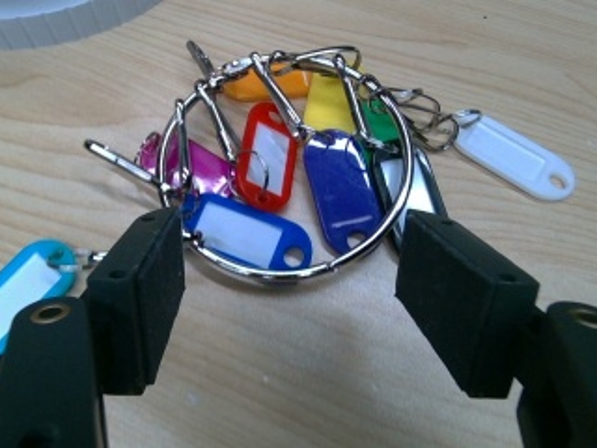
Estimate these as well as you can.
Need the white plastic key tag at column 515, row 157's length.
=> My estimate is 0.047 metres.
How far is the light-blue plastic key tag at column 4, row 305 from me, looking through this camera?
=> Depth: 0.128 metres.
